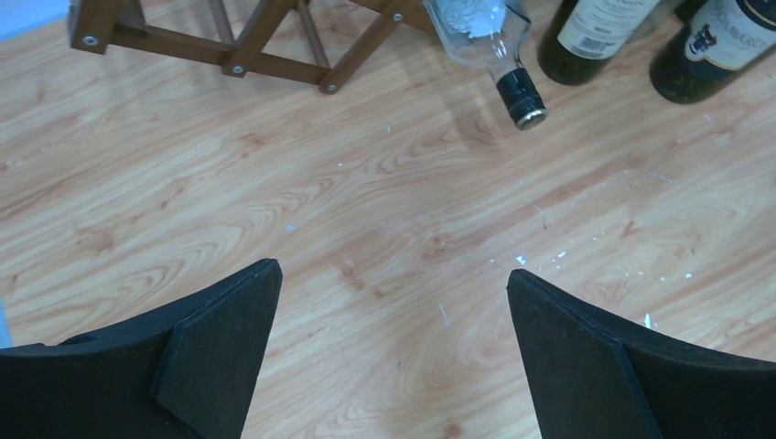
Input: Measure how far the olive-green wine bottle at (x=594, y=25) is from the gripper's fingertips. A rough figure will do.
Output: 33 cm
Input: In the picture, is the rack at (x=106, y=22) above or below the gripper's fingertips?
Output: above
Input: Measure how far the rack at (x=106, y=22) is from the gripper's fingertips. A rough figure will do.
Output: 27 cm
